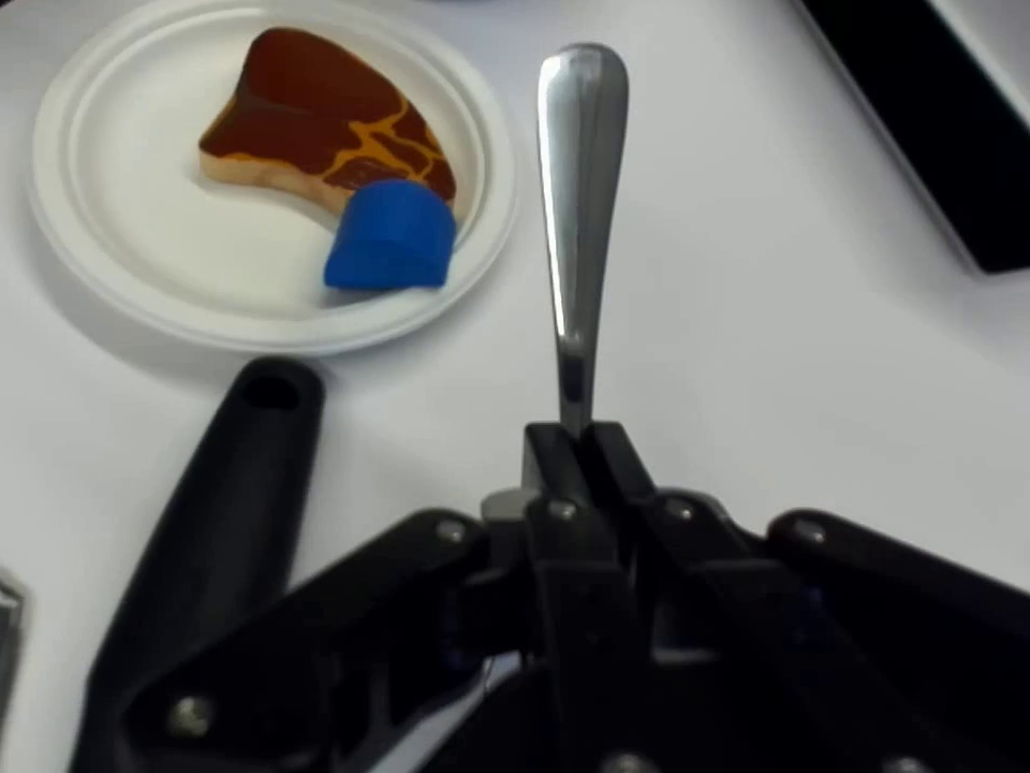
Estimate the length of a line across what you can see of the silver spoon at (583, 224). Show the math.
Actual size ≈ 8.0 cm
Opposite edges: (583, 43), (583, 428)
Size in the image = 428 − 43 = 385 px
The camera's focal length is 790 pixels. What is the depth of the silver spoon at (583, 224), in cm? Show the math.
Depth = focal length × actual size ÷ size in the image = 790 × 8.0 ÷ 385 = 16.4 cm
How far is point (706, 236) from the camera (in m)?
0.28
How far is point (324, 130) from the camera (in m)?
0.26
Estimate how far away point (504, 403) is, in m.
0.24
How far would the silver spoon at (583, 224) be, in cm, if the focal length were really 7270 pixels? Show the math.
Depth = focal length × actual size ÷ size in the image = 7270 × 8.0 ÷ 385 = 151.1 cm
